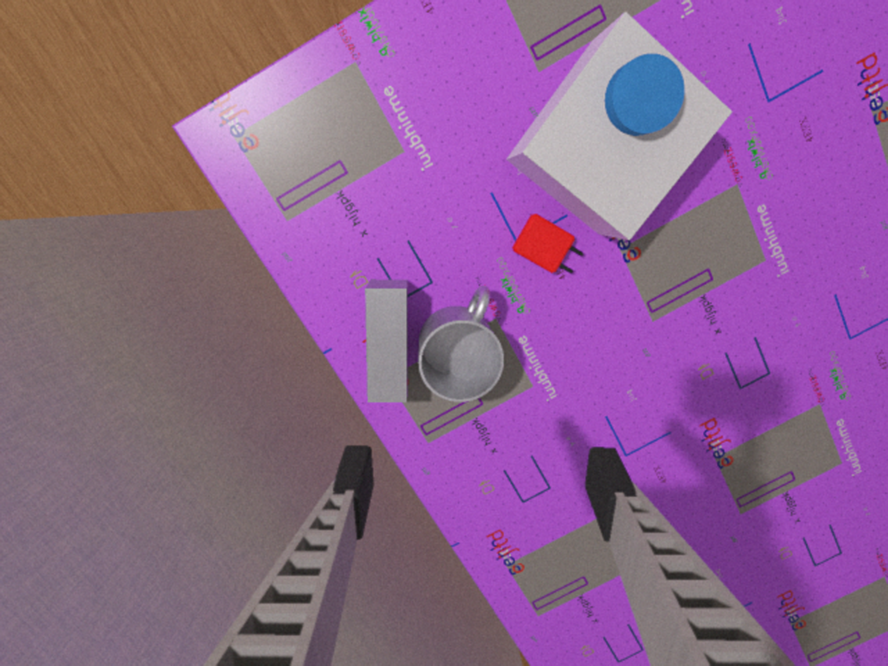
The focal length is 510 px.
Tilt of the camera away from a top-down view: 15°
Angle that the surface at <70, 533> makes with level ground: 90°
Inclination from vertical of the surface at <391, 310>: 90°
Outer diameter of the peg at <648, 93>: 5.5 cm
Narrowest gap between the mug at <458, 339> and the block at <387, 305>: 1.1 cm
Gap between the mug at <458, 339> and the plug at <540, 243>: 4.5 cm
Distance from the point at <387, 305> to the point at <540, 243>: 15.6 cm
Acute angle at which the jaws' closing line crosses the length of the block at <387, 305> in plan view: 89°
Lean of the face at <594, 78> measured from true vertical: 90°
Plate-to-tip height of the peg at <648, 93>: 1.7 cm
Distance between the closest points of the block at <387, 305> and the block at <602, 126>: 14.5 cm
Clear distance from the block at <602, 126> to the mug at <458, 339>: 10.3 cm
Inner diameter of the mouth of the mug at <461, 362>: 7.1 cm
